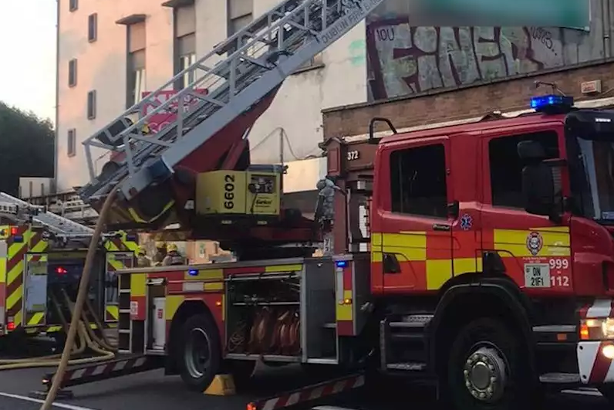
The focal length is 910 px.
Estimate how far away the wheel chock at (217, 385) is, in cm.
1104.7
